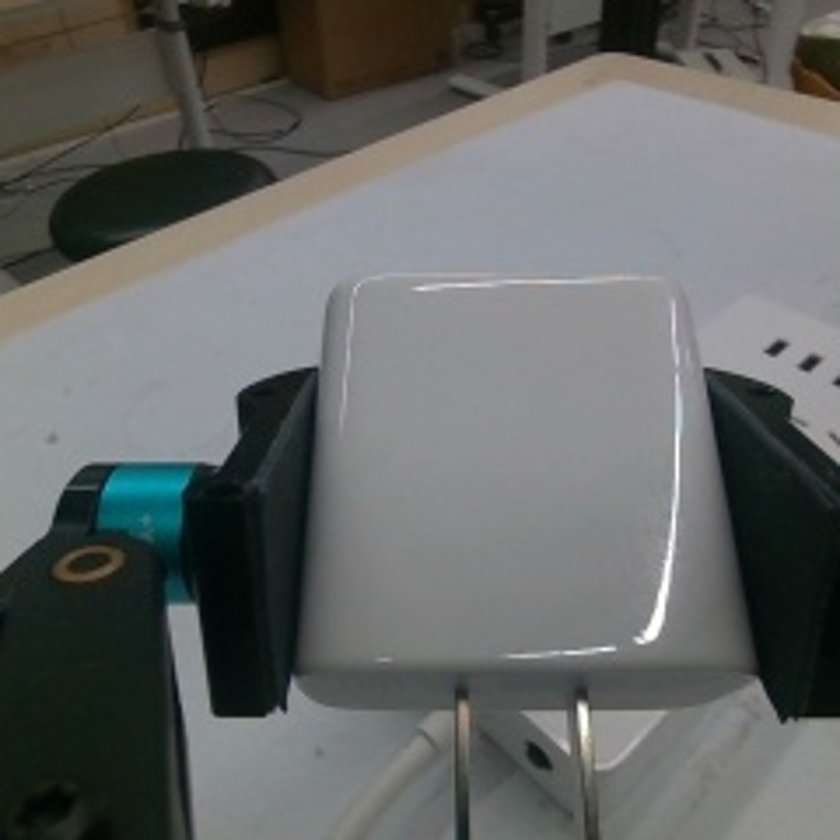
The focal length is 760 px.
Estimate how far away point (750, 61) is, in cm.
231.6
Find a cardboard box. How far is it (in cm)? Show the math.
Location: (362, 43)
Edge pixels: (285, 49), (449, 49)
Span in pixels = 449 - 285 = 164 px
Actual span: about 57.2 cm
Distance from the camera = focal length * actual span / span in pixels = 760 * 57.2 / 164 = 265.1 cm
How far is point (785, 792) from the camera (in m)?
0.204
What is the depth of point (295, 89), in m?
2.579
